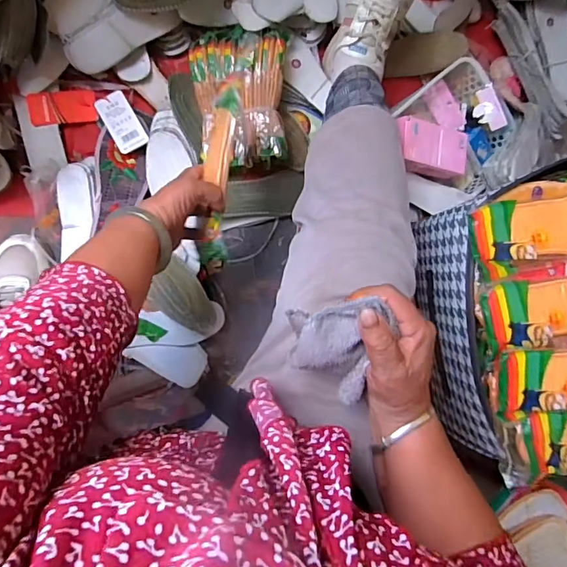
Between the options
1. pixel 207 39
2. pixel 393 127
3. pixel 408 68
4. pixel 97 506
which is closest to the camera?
pixel 97 506

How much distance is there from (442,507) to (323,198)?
0.299 m

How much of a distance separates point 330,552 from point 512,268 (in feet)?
1.181

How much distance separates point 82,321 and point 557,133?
0.819 metres

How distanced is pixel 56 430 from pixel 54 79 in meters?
0.573

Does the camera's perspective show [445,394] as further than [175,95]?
No

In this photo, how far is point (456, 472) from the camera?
0.383 metres

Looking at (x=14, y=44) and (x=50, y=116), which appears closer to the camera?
(x=14, y=44)

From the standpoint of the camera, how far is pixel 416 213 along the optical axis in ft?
2.322

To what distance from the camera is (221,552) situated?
0.195 metres

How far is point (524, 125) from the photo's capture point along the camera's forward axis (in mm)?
696

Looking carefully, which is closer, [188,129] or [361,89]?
[361,89]

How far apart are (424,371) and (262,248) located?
44.4 cm

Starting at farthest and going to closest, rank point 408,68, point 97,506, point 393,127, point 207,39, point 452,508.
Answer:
point 408,68, point 207,39, point 393,127, point 452,508, point 97,506

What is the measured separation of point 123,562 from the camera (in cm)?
19.0

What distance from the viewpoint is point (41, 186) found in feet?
2.154

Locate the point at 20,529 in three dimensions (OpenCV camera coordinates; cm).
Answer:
(-10.9, 10.0, 20.4)

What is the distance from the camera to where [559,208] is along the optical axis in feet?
1.630

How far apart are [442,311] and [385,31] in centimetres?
38.9

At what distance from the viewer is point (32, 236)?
652 mm

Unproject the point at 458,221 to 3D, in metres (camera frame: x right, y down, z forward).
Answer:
(0.199, -0.074, 0.525)

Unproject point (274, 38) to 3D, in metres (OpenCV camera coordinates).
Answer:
(-0.013, -0.357, 0.637)

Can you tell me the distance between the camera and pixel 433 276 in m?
0.583
